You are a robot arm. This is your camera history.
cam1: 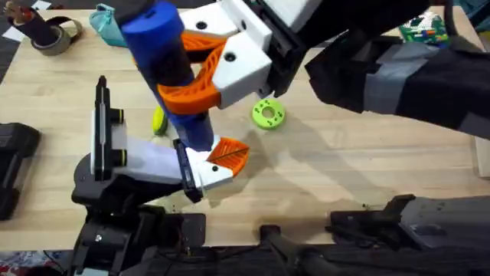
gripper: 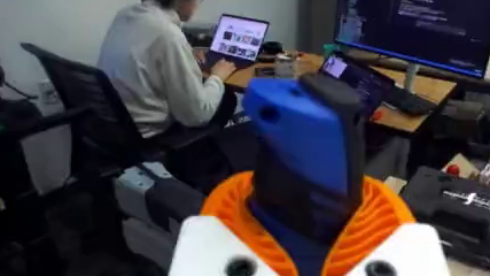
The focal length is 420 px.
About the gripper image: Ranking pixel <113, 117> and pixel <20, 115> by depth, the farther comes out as pixel <113, 117>.
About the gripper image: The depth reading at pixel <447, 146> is 2.53 m.
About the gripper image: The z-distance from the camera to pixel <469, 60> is 1.31 m.
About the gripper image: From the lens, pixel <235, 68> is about 2.00 m away.
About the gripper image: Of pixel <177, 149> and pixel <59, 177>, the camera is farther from pixel <59, 177>.
